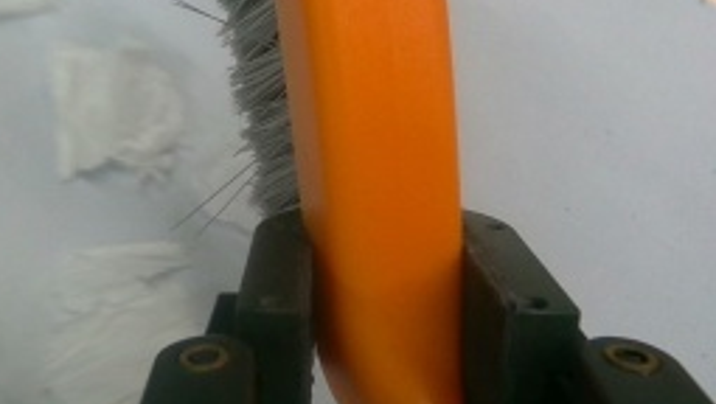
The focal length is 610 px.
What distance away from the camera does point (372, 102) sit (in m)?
0.08

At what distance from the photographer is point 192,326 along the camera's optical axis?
0.19m

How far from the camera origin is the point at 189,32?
0.755ft

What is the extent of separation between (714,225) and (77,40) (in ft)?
0.82

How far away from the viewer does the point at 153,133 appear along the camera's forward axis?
0.21 meters

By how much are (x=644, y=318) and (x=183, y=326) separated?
16.0cm

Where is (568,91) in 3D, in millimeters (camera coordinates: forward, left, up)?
(250, -83, 44)

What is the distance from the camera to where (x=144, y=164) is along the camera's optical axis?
206mm

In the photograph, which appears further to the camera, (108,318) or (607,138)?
(607,138)

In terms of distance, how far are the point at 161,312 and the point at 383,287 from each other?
0.12 m

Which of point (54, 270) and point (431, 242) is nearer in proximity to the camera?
point (431, 242)

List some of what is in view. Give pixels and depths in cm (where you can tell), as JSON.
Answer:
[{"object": "grey bristles", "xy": [242, 46]}, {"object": "orange handle", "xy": [377, 172], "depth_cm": 8.6}]

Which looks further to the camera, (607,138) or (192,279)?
(607,138)

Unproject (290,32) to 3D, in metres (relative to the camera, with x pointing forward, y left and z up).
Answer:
(0.087, 0.010, 0.024)

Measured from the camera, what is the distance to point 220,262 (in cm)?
20.2

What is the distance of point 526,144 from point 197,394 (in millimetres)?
197

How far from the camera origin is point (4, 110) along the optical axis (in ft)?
0.68

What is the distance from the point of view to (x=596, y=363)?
0.07 m
